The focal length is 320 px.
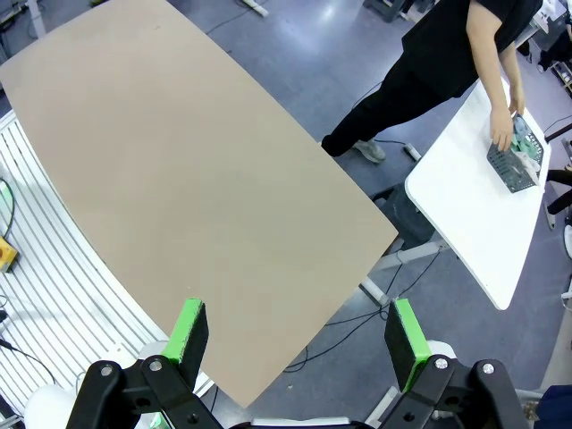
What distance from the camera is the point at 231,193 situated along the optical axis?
746mm

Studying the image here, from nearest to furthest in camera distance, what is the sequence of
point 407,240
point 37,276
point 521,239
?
point 37,276
point 521,239
point 407,240

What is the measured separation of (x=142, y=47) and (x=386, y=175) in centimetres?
166.3

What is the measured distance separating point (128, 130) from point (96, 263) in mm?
349

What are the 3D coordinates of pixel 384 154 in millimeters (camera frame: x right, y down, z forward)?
(635, -440, 2018)

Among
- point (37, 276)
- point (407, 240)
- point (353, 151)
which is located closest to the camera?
point (37, 276)

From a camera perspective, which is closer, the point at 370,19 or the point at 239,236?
the point at 239,236

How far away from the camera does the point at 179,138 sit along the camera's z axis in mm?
743

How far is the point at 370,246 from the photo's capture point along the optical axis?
818 millimetres

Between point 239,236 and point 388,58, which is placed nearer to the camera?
point 239,236

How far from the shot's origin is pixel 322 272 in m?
0.758

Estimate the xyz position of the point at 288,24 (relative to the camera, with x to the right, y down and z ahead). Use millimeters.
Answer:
(7, -1536, 2205)

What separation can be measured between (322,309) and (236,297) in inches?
7.94

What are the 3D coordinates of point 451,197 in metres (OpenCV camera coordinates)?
(0.542, -0.081, 0.972)

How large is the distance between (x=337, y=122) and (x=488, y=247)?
1348 mm

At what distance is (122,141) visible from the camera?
69.9 cm

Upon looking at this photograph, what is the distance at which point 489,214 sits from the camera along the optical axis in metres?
1.019

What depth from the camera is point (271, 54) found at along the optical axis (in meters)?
2.054

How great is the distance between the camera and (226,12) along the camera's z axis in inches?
81.57

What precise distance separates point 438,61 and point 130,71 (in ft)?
3.337

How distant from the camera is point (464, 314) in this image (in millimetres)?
1944

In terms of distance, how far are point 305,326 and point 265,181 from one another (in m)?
0.354

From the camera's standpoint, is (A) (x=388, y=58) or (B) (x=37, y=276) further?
(A) (x=388, y=58)
